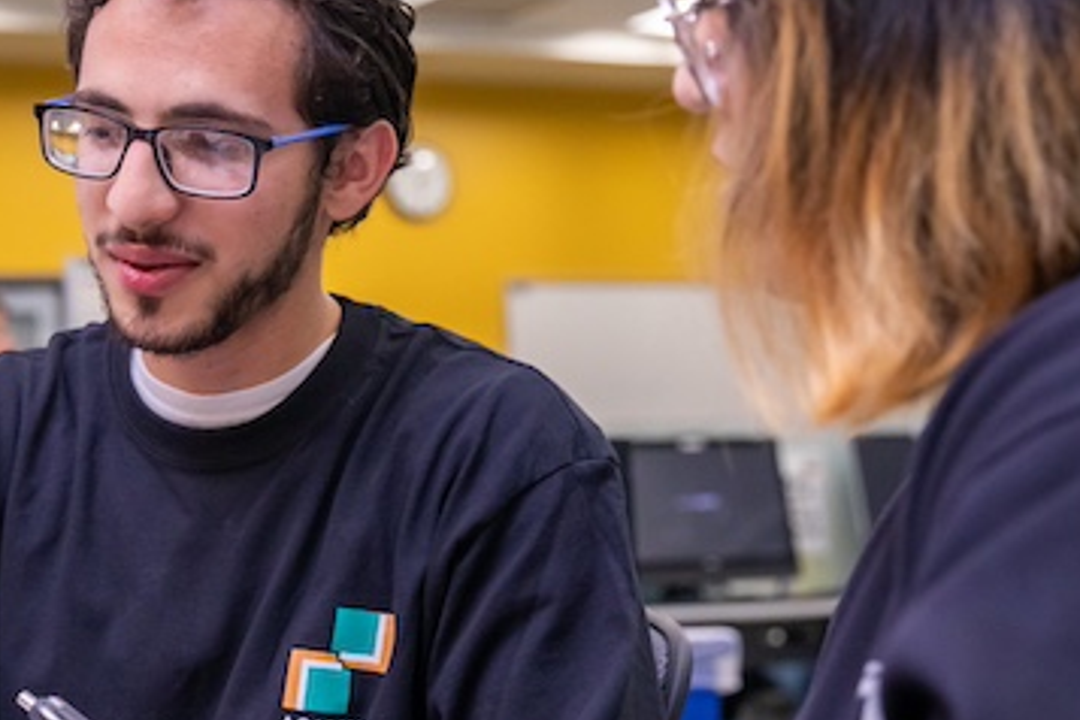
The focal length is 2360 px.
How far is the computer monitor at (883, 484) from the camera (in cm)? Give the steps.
Edges: (873, 433), (873, 527)
Physical size ≈ 28.4 cm
Apparent size = 527 − 433 = 94 px
Depth = focal length × physical size ÷ apparent size = 2360 × 28.4 ÷ 94 = 713.0 cm
